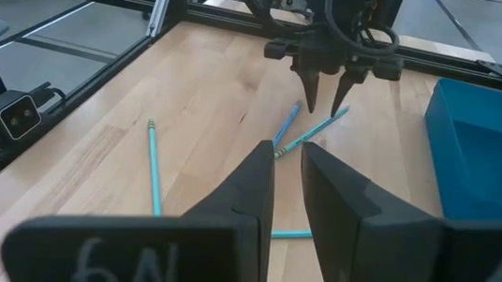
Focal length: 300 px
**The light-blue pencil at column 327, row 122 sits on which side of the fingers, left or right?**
right

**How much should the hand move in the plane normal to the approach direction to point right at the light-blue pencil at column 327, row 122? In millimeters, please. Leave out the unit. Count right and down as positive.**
(94, 126)

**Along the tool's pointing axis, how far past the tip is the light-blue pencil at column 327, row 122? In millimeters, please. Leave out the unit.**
339

